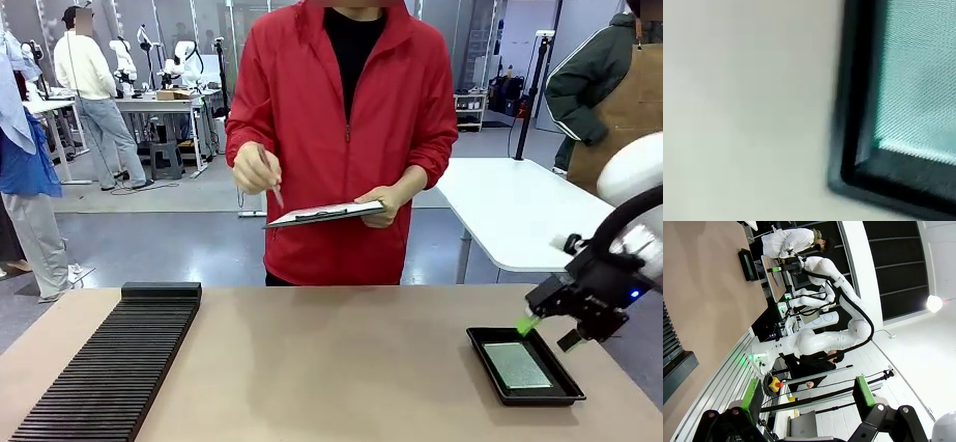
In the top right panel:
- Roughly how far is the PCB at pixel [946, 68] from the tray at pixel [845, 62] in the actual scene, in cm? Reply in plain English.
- A string stretched from the PCB at pixel [946, 68] to the tray at pixel [845, 62] would measure 6.6 centimeters.
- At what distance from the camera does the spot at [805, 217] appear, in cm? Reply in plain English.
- The range from the camera to the spot at [805, 217] is 30.8 centimeters.
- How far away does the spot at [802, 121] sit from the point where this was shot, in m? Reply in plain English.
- From where the picture was taken, the spot at [802, 121] is about 0.295 meters away.
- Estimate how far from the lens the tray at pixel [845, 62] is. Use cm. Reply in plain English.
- From the viewpoint of this photo, the tray at pixel [845, 62] is 23.9 centimeters away.
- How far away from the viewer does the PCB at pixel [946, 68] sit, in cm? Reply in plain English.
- The PCB at pixel [946, 68] has a depth from the camera of 22.5 centimeters.
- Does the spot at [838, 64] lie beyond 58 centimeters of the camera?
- no
